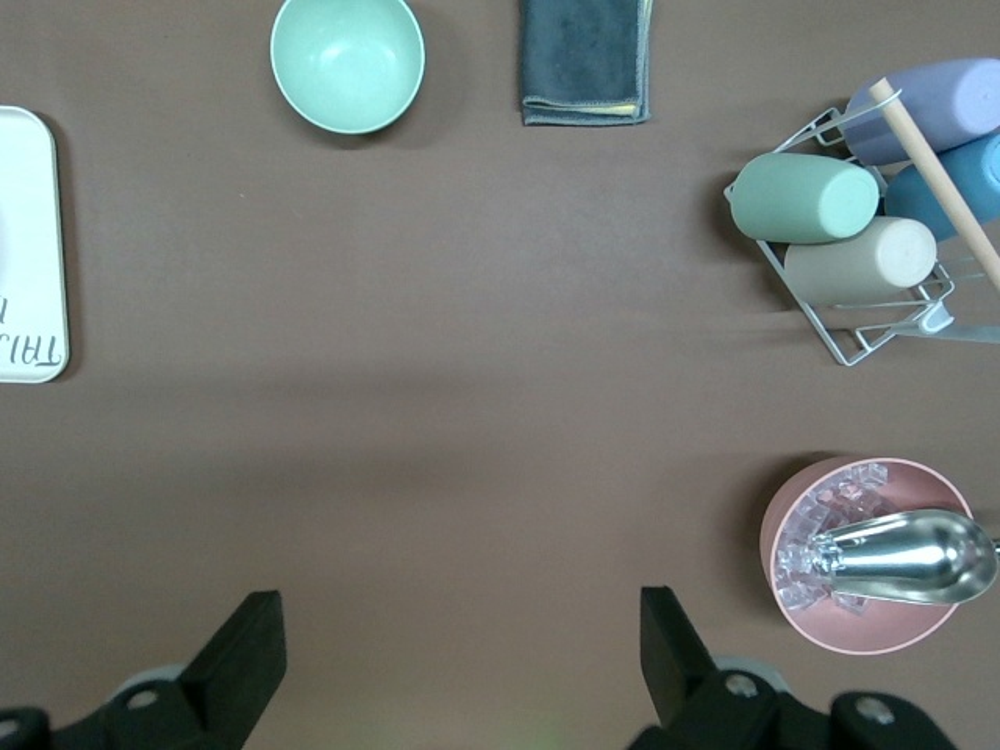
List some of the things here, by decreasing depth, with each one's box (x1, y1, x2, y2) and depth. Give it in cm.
white wire rack: [756, 91, 1000, 367]; 62.8 cm
clear ice cube: [831, 592, 870, 616]; 62.1 cm
clear ice cube: [778, 577, 828, 611]; 61.2 cm
pink bowl: [761, 456, 972, 655]; 60.8 cm
clear ice cube: [817, 508, 852, 533]; 60.7 cm
white tray: [0, 106, 69, 384]; 60.6 cm
clear ice cube: [777, 544, 816, 573]; 60.5 cm
clear ice cube: [850, 462, 889, 489]; 60.3 cm
clear ice cube: [789, 497, 830, 541]; 59.9 cm
blue cloth: [520, 0, 653, 127]; 58.2 cm
mint green bowl: [270, 0, 425, 134]; 57.8 cm
metal ice scoop: [812, 509, 1000, 605]; 55.9 cm
mint green cup: [730, 153, 880, 244]; 50.0 cm
white cup: [784, 217, 938, 305]; 46.5 cm

